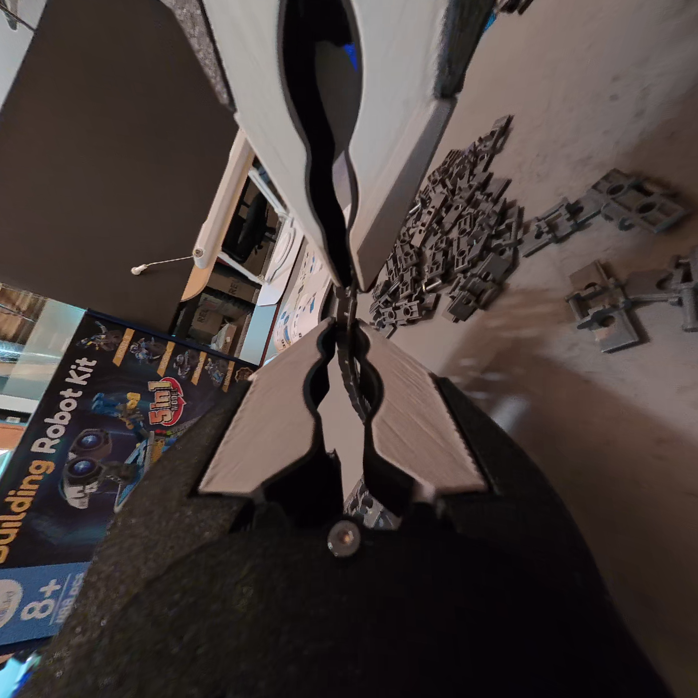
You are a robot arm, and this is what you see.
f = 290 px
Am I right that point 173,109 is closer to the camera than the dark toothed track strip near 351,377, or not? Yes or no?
no
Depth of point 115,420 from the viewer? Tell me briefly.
Its depth is about 342 mm.
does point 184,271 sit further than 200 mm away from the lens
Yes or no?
yes
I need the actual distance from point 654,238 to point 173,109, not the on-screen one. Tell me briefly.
~557 mm
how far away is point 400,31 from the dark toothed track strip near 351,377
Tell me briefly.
Around 109 mm.
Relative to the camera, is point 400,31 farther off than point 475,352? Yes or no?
no
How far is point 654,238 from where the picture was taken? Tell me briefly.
110 mm or so.
